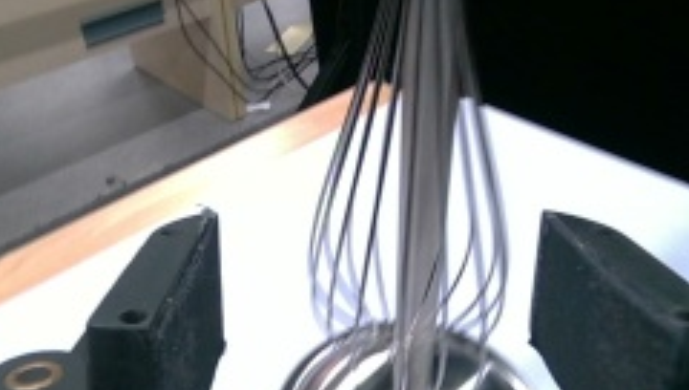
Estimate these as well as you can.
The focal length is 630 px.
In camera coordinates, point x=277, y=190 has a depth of 0.509 m.
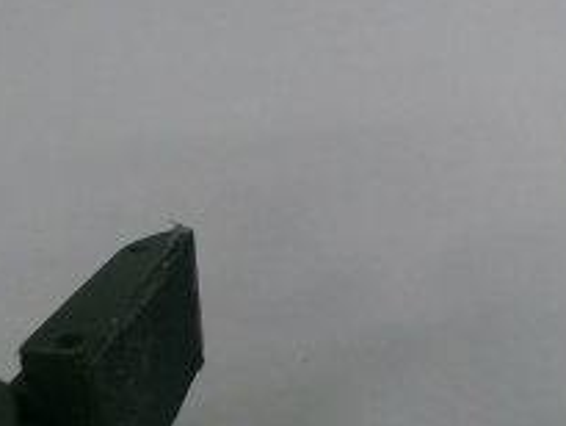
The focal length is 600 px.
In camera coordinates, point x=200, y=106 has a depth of 0.193 m.
